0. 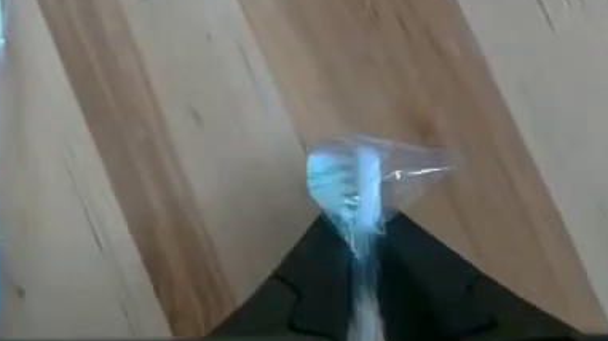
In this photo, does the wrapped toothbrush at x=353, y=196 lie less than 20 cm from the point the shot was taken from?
Yes.

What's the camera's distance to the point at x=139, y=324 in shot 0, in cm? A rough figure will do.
12 cm.

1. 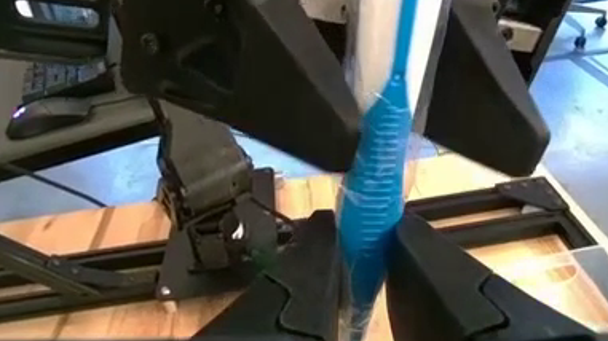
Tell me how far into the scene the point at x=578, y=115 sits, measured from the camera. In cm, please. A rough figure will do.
243 cm.

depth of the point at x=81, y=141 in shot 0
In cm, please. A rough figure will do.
12 cm.

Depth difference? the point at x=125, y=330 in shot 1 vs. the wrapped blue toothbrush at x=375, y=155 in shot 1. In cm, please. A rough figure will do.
44 cm.

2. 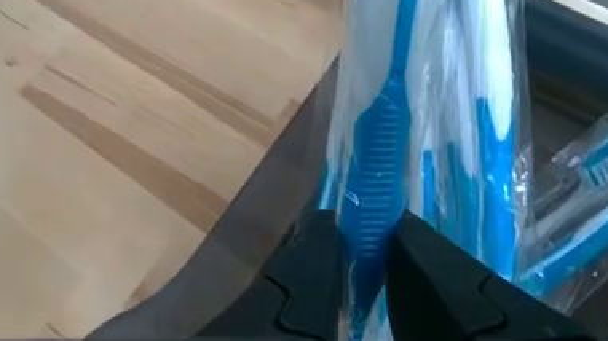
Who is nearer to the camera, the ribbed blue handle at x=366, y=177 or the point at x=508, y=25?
The ribbed blue handle at x=366, y=177.

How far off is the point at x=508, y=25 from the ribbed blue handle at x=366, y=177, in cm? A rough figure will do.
8 cm.

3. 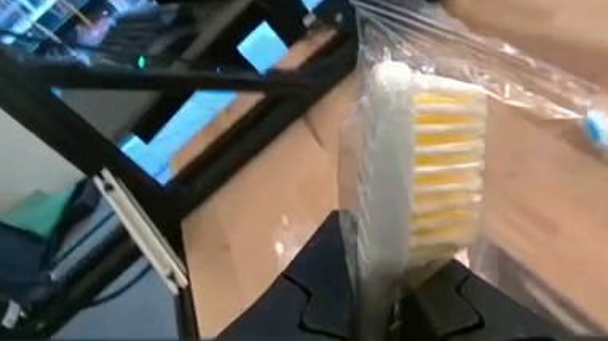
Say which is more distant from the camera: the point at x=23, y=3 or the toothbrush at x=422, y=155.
The point at x=23, y=3.

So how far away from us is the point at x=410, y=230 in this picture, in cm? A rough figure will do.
7 cm.

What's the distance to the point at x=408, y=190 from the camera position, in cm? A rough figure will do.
7 cm.

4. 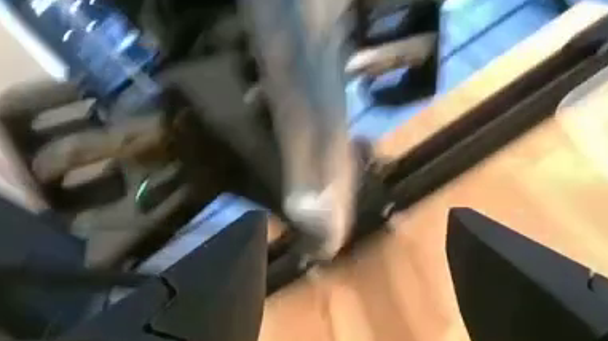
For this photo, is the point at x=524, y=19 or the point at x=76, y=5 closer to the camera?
The point at x=524, y=19.

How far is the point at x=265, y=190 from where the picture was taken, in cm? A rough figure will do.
17 cm.

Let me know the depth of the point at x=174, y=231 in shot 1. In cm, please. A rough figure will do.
61 cm.

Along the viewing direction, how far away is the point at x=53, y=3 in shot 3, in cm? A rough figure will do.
314 cm.

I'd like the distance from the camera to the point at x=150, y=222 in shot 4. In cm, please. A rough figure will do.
86 cm.

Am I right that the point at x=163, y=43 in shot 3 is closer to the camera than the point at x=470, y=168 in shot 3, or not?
No.

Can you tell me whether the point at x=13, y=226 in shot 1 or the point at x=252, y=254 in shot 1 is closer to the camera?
The point at x=252, y=254 in shot 1.

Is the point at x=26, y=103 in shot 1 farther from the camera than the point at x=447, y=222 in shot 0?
Yes.

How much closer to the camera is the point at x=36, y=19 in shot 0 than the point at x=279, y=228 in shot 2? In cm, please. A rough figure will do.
10 cm.

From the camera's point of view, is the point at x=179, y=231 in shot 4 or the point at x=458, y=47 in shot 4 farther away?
The point at x=458, y=47 in shot 4.

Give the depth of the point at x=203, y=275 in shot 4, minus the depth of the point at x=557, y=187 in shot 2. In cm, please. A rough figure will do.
-12 cm.

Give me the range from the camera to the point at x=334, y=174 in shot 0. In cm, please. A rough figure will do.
10 cm.

